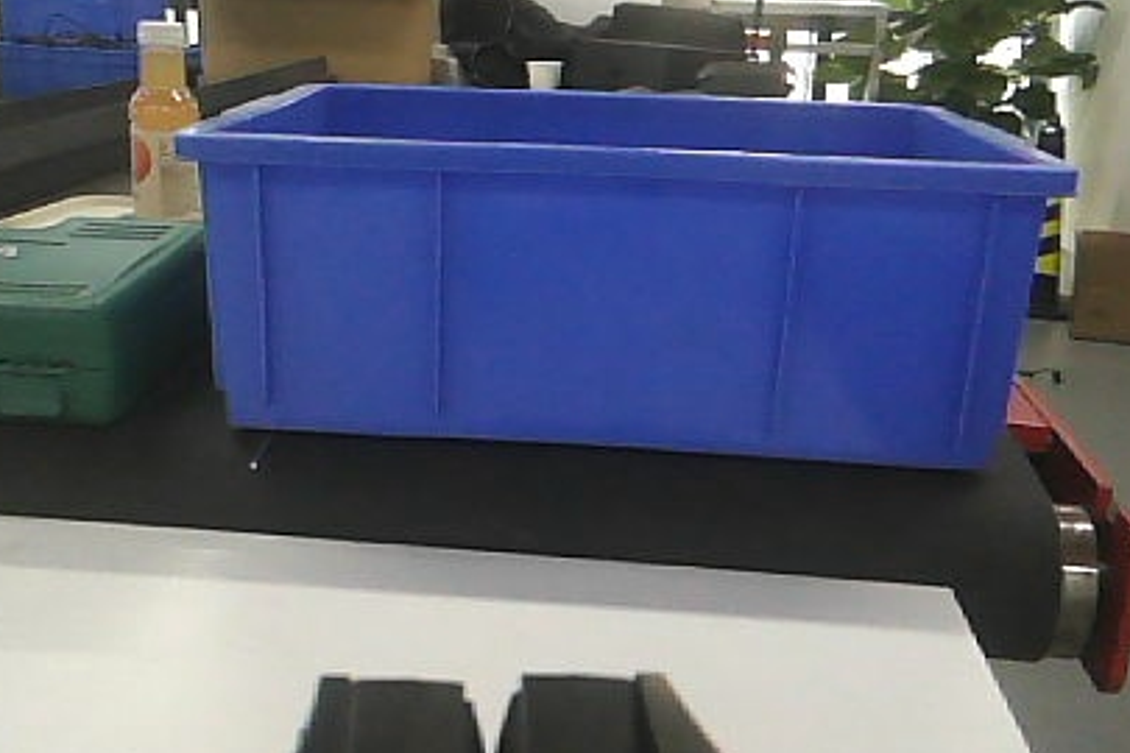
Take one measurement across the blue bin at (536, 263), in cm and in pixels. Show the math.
Physical span ≈ 44.4 cm
Endpoints: (207, 245), (1029, 292)
Span in pixels = √((1029 − 207)² + (292 − 245)²) = 823 px
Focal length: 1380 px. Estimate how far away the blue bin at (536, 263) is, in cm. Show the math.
Distance = focal length × physical span / span in pixels = 1380 × 44.4 / 823 = 74.4 cm
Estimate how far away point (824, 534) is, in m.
0.74
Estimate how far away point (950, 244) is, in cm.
72.0
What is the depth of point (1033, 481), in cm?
76.7
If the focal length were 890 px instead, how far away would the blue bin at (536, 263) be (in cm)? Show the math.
Distance = focal length × physical span / span in pixels = 890 × 44.4 / 823 = 48.0 cm
